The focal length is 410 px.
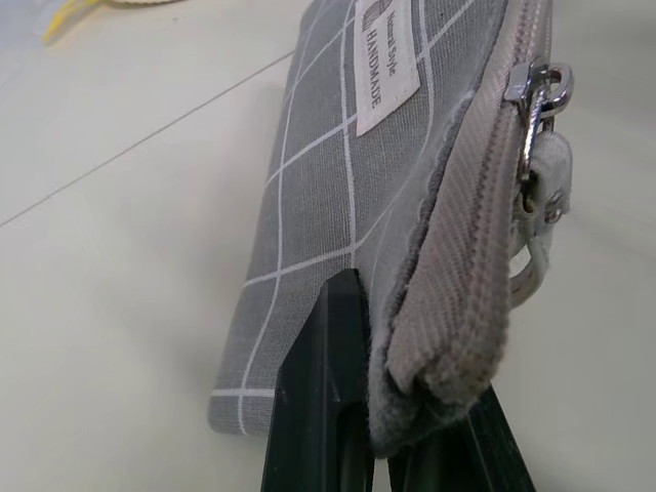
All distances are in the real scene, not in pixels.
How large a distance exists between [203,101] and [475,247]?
9.86 inches

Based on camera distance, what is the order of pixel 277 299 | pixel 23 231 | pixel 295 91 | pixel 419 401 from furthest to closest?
pixel 23 231, pixel 295 91, pixel 277 299, pixel 419 401

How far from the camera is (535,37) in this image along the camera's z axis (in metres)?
0.07

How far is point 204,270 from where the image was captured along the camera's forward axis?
0.592 ft

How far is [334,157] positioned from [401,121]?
2.5cm

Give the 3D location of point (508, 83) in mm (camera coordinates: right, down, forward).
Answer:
(30, -28, 67)

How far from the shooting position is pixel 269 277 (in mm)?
131

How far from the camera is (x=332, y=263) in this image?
0.11 metres

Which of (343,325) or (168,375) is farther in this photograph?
(168,375)

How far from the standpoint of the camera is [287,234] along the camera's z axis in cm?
12.9

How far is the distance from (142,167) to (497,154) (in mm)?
225

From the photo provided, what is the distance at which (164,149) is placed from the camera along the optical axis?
0.24 meters

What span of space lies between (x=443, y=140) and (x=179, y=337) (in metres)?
0.13

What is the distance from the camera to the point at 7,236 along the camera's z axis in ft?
0.74

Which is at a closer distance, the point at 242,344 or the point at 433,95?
the point at 433,95

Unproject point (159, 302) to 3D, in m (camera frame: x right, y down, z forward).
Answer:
(-0.073, 0.024, 0.175)

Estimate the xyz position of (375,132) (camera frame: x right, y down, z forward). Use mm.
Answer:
(13, -31, 110)

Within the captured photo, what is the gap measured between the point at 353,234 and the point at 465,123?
0.154 ft

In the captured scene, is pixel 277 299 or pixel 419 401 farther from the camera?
pixel 277 299

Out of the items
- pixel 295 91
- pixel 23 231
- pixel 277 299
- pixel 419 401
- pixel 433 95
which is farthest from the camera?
pixel 23 231

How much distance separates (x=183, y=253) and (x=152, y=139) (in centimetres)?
10.3

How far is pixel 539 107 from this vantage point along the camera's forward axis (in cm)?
6.7

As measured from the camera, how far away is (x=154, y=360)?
0.514 feet
